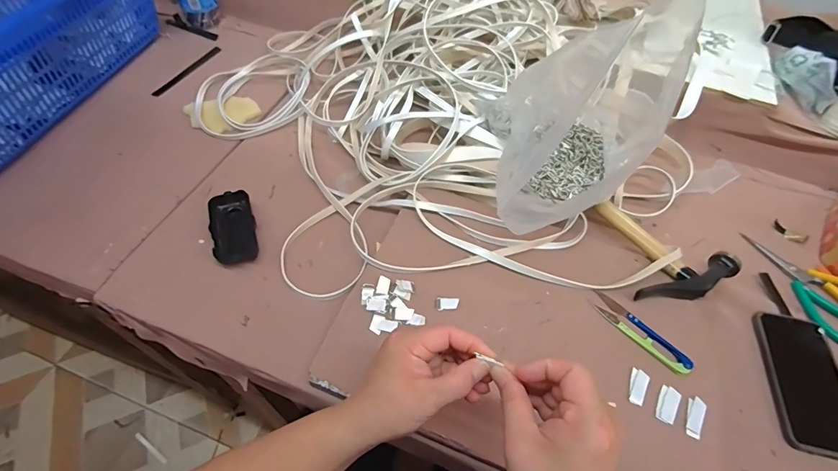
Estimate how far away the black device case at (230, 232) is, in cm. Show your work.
Endpoints: (226, 192), (239, 264)
Physical size: about 9.8 cm
Size in the image = sqrt((239 - 226)^2 + (264 - 192)^2) = 73 px
Focal length: about 410 px
Distance = focal length * physical size / size in the image = 410 * 9.8 / 73 = 55.0 cm
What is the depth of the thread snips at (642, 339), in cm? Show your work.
Endpoints: (597, 294), (693, 369)
Physical size: about 13.7 cm
Size in the image = sqrt((693 - 597)^2 + (369 - 294)^2) = 122 px
Distance = focal length * physical size / size in the image = 410 * 13.7 / 122 = 46.0 cm
